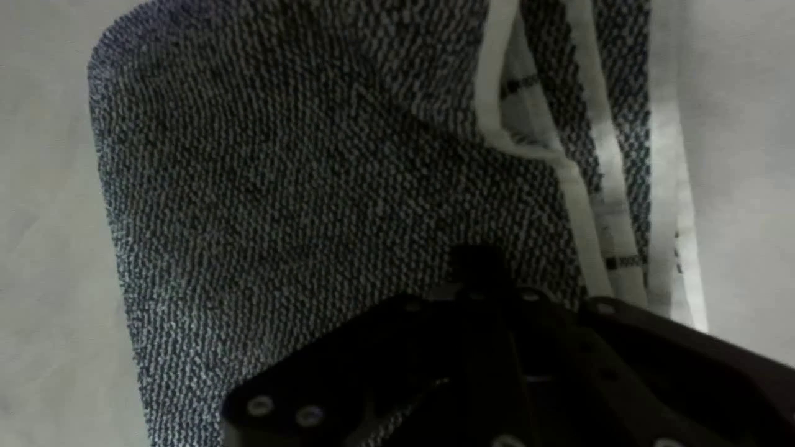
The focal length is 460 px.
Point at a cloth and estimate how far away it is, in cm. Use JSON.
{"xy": [335, 137], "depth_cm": 17.0}
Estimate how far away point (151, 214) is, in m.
0.190
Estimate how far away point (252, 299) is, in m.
0.183
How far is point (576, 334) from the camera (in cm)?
10.2
